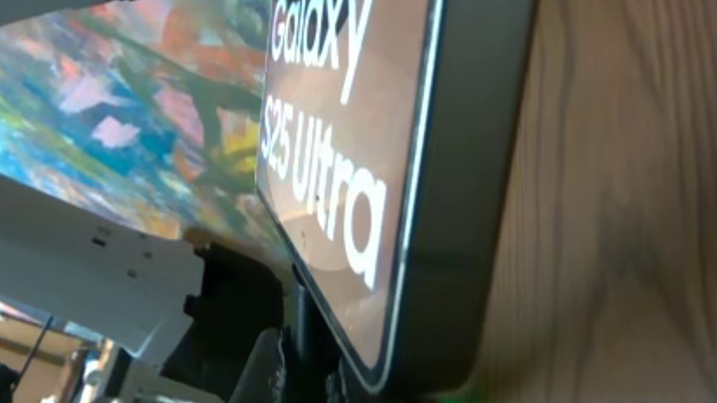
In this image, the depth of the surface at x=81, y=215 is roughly 0.32 meters.
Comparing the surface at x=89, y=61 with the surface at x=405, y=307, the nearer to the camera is the surface at x=405, y=307.
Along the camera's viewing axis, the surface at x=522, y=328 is 0.34 meters out.
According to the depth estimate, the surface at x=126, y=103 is 1.19 meters from the camera.
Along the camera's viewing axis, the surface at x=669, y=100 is 0.31 meters out.
